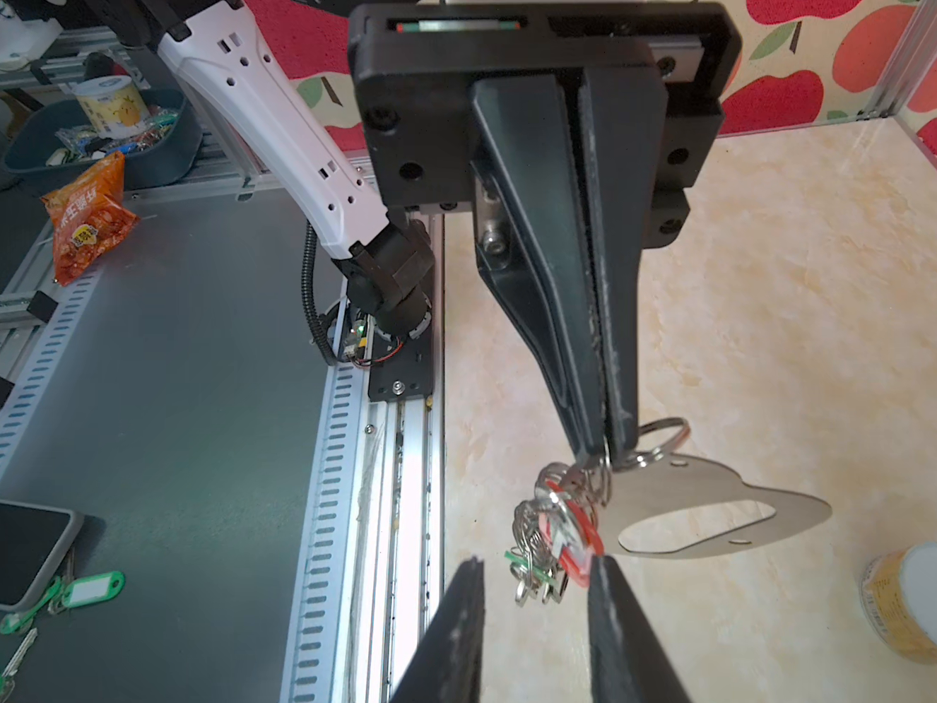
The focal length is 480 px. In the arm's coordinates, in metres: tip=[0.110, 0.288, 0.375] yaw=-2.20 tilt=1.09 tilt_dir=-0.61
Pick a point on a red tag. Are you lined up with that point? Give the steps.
Red tag: pixel (576, 547)
Spot straight below the gripper: (547, 655)
Offset right in the image ~ 0.011 m
Offset up in the image ~ 0.009 m
Image right, in the arm's axes = (cos(yaw), sin(yaw)) = (cos(-2.20), sin(-2.20)) = (-0.589, -0.808)
Image up, in the arm's axes = (-sin(yaw), cos(yaw)) = (0.808, -0.589)
Move = offset right * image right + offset up * image up = 0.011 * (-0.589, -0.808) + 0.009 * (0.808, -0.589) = (0.001, -0.014) m
New position = tip + move = (0.110, 0.288) + (0.001, -0.014) = (0.111, 0.274) m
Length of the move = sqrt(0.001**2 + (-0.014)**2) = 0.014 m
Lined up (within 0.02 m)? 0.014 < 0.02, so yes
